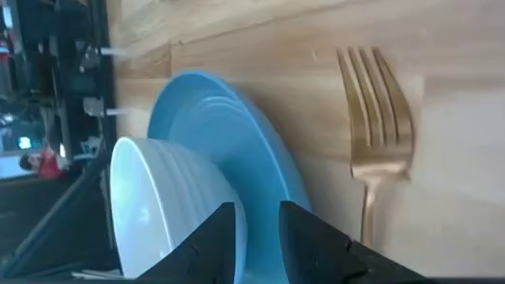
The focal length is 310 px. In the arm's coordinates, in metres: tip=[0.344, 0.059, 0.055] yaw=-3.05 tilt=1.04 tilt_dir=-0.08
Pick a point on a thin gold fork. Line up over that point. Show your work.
Thin gold fork: at (381, 119)
Where the gripper would land: (381, 181)
Gap right in the picture ≈ -0.002 m
Gap up in the picture ≈ 0.028 m
Picture right, in the arm's axes = (cos(yaw), sin(yaw)) = (cos(-3.05), sin(-3.05)) = (-0.996, -0.091)
Picture up, in the arm's axes = (-sin(yaw), cos(yaw)) = (0.091, -0.996)
Move = gap right × picture right + gap up × picture up = -0.002 × (-0.996, -0.091) + 0.028 × (0.091, -0.996) = (0.005, -0.028) m
Goal = tip + move = (0.344, 0.059) + (0.005, -0.028) = (0.349, 0.031) m
Distance to move = √(0.005² + (-0.028)²) = 0.028 m
Lined up before moving (within 0.02 m)? 0.028 ≥ 0.02, so no
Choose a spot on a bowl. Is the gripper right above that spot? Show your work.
Bowl: at (170, 189)
Where the gripper would land: (381, 181)
Gap right in the picture ≈ -0.075 m
Gap up in the picture ≈ -0.013 m
Picture right, in the arm's axes = (cos(yaw), sin(yaw)) = (cos(-3.05), sin(-3.05)) = (-0.996, -0.091)
Picture up, in the arm's axes = (-sin(yaw), cos(yaw)) = (0.091, -0.996)
Move = gap right × picture right + gap up × picture up = -0.075 × (-0.996, -0.091) + (-0.013) × (0.091, -0.996) = (0.074, 0.020) m
Goal = tip + move = (0.344, 0.059) + (0.074, 0.020) = (0.418, 0.079) m
Distance to move = √(0.074² + 0.020²) = 0.077 m
Lined up (within 0.02 m)? 0.077 ≥ 0.02, so no
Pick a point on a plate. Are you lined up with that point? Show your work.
Plate: at (205, 118)
Where the gripper would land: (381, 181)
Gap right in the picture ≈ -0.159 m
Gap up in the picture ≈ 0.018 m
Picture right, in the arm's axes = (cos(yaw), sin(yaw)) = (cos(-3.05), sin(-3.05)) = (-0.996, -0.091)
Picture up, in the arm's axes = (-sin(yaw), cos(yaw)) = (0.091, -0.996)
Move = gap right × picture right + gap up × picture up = -0.159 × (-0.996, -0.091) + 0.018 × (0.091, -0.996) = (0.160, -0.003) m
Goal = tip + move = (0.344, 0.059) + (0.160, -0.003) = (0.504, 0.056) m
Distance to move = √(0.160² + (-0.003)²) = 0.160 m
Lined up (within 0.02 m)? 0.160 ≥ 0.02, so no
